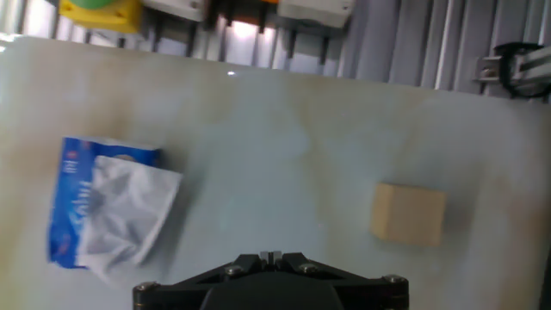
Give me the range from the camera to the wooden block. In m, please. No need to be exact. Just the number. 0.41
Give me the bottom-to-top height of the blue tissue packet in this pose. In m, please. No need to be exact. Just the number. 0.05
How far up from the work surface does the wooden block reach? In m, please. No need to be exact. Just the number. 0.06
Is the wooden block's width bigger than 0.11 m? No.
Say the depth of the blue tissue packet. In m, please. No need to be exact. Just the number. 0.41
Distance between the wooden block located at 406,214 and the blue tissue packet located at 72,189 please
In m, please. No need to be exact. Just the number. 0.35
